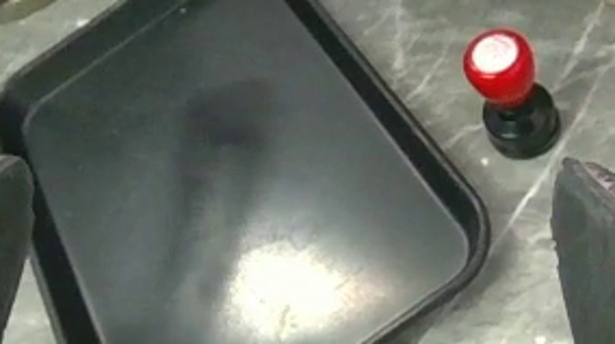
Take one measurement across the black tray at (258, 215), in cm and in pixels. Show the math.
True size ≈ 24.0 cm
Edges: (51, 312), (380, 80)
Size in the image = √((380 - 51)² + (312 - 80)²) = 403 px
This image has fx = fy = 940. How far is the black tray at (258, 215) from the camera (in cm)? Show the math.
Depth = focal length · true size / size in the image = 940 · 24.0 / 403 = 56.0 cm
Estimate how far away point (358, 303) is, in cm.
50.7
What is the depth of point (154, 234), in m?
0.585
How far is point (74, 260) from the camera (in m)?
0.595
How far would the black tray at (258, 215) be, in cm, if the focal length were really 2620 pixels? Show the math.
Depth = focal length · true size / size in the image = 2620 · 24.0 / 403 = 156.0 cm
